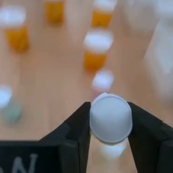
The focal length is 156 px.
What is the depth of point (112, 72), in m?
0.330
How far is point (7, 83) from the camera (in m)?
0.271
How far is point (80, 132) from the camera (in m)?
0.066
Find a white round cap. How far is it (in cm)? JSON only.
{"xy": [110, 118], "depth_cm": 9.2}
